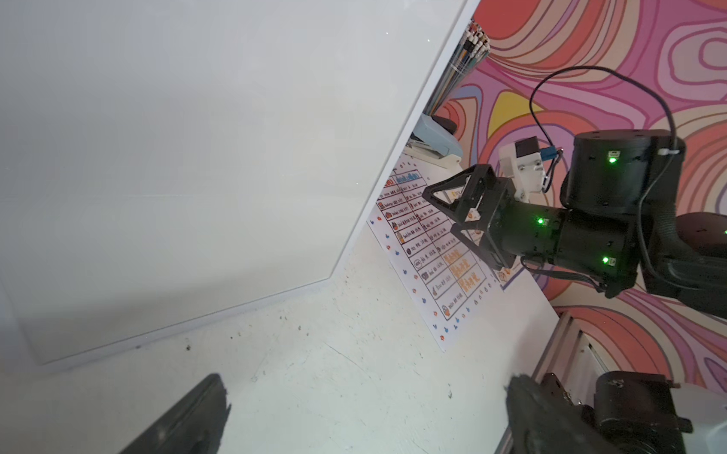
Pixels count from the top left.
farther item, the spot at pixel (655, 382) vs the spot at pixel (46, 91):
the spot at pixel (655, 382)
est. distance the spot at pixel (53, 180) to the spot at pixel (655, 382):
51.9 centimetres
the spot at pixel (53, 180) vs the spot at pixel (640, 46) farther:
the spot at pixel (640, 46)
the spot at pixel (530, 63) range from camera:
57.5 centimetres
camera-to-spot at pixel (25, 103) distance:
9.1 centimetres
